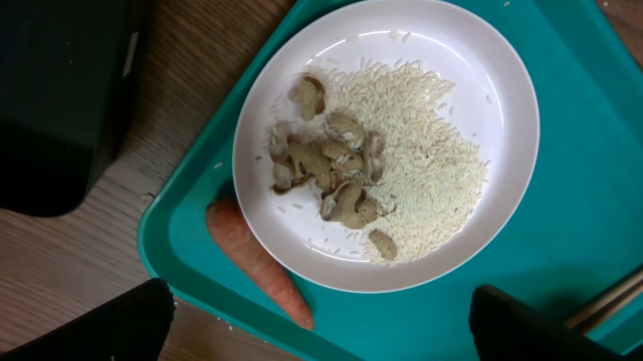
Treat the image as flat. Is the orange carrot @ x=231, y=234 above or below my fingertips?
above

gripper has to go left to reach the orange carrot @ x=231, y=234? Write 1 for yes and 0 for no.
1

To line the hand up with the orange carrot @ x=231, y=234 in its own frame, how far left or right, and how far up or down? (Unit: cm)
left by 5.5, down by 4.3

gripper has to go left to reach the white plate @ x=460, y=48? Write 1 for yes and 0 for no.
0

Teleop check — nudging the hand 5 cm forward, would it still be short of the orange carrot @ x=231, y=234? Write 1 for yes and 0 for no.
1

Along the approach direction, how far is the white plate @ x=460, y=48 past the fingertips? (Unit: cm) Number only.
13.1

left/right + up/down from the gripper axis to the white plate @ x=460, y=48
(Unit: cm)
right by 7.9, up by 5.9

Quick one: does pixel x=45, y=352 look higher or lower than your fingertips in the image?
lower

